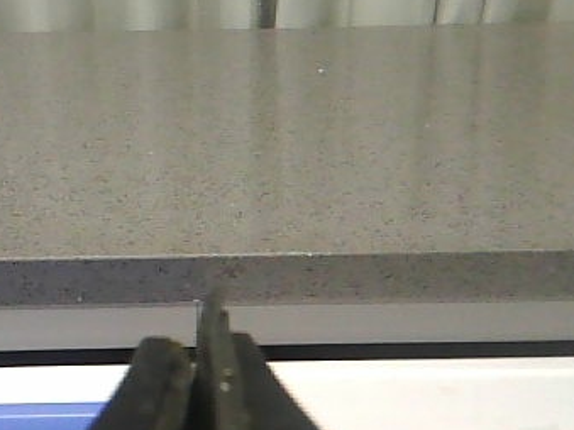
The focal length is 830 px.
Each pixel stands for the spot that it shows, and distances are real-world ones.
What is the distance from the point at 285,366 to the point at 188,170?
19.8 cm

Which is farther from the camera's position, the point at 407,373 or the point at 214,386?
the point at 407,373

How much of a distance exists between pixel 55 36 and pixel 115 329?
2.121 ft

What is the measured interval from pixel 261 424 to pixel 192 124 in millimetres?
759

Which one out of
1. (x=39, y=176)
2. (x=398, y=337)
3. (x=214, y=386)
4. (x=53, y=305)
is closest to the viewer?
(x=214, y=386)

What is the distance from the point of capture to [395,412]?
1.959 feet

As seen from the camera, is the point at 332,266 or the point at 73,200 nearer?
the point at 332,266

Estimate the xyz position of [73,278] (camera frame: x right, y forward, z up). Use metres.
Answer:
(-0.153, 0.587, -0.046)

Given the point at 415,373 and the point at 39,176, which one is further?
the point at 39,176

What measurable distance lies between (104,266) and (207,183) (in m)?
0.15

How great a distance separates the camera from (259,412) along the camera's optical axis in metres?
0.09

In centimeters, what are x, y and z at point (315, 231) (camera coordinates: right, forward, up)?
(2.1, 63.3, -1.2)

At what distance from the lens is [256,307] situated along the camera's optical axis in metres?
0.62

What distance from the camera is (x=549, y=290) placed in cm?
63.3

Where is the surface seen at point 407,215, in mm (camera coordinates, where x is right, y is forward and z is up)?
(93, 662, 0)

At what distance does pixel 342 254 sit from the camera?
1.978 feet

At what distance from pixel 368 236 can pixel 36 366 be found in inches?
10.61

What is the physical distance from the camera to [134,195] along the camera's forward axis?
678mm

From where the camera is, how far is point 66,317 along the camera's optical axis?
0.61 m

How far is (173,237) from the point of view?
0.61 meters

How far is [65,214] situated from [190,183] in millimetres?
115

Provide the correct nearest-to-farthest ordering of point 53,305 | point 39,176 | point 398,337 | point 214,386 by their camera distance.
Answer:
1. point 214,386
2. point 53,305
3. point 398,337
4. point 39,176

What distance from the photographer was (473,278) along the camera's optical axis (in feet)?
2.04
